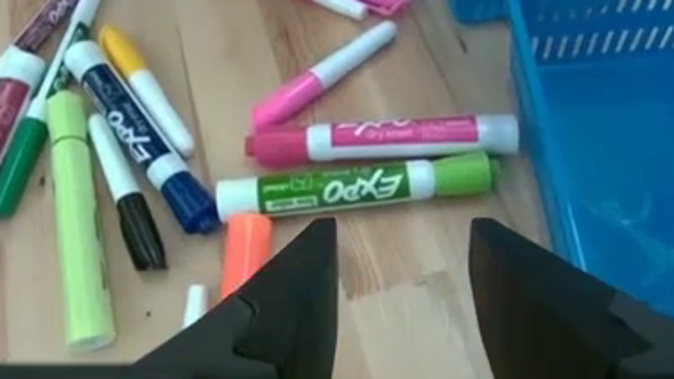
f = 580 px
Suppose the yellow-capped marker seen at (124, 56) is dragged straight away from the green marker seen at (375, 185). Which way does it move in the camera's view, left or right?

left

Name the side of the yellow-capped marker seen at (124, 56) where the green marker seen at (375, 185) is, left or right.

right

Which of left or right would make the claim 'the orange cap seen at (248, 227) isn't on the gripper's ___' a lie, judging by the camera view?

left

